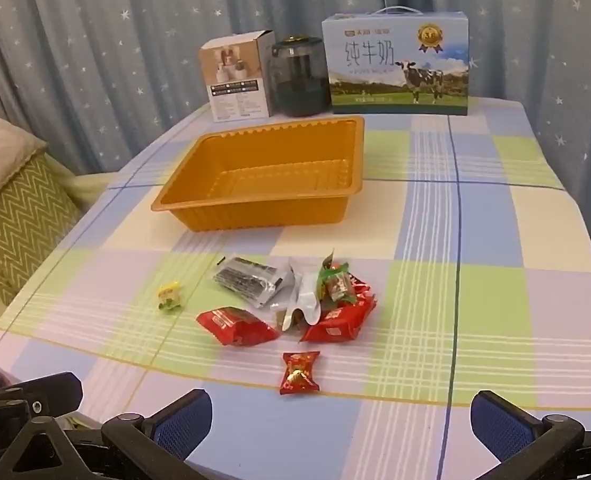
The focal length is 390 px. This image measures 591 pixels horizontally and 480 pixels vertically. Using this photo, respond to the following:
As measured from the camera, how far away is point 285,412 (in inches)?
12.03

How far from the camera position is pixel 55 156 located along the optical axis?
1380mm

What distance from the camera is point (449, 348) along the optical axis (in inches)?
12.73

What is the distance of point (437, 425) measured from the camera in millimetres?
269

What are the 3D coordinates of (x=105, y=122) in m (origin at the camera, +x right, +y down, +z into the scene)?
(-0.682, -0.435, 1.266)

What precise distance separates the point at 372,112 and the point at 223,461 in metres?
0.686

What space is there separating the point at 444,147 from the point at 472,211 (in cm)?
18.4

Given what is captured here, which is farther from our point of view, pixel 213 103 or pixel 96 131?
pixel 96 131

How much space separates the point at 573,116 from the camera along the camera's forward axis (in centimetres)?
77.6

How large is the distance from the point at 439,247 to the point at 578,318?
0.576 feet

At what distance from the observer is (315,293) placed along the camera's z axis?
0.374 metres

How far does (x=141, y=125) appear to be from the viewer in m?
1.226

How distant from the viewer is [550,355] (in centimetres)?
29.1

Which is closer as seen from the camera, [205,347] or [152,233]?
[205,347]

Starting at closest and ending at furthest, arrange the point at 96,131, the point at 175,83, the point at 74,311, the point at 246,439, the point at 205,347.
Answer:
the point at 246,439
the point at 205,347
the point at 74,311
the point at 175,83
the point at 96,131

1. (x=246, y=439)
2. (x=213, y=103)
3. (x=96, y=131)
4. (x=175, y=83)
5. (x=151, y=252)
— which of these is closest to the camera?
(x=246, y=439)

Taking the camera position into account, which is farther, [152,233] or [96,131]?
[96,131]

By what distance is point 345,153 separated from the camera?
60.5cm

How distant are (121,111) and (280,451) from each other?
51.00 inches

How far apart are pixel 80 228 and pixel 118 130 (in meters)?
0.790

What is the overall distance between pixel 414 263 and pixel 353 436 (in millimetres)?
207

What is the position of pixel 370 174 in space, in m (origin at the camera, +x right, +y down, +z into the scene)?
(0.108, -0.098, 0.577)

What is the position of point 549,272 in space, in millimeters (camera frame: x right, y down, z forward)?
(274, 27, 367)
